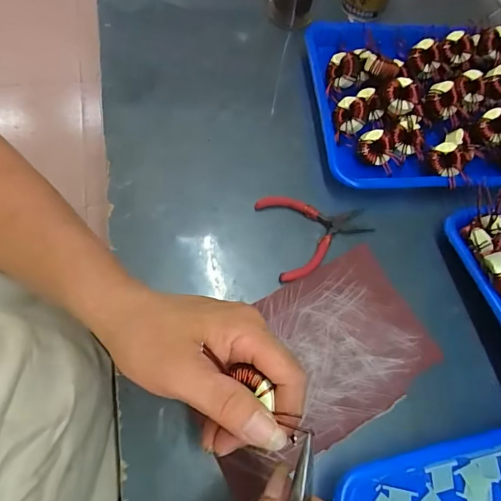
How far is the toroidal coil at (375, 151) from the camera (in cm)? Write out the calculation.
Edges: (365, 132), (389, 174)
Actual size across the view ≈ 5.3 cm
Size in pixels = sqrt((389 - 365)^2 + (174 - 132)^2) = 48 px
Focal length ≈ 410 px
Depth = focal length * actual size / size in pixels = 410 * 5.3 / 48 = 45.3 cm
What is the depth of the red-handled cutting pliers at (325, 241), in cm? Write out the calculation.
Edges: (254, 206), (374, 230)
Actual size across the view ≈ 12.7 cm
Size in pixels = sqrt((374 - 254)^2 + (230 - 206)^2) = 122 px
Depth = focal length * actual size / size in pixels = 410 * 12.7 / 122 = 42.7 cm
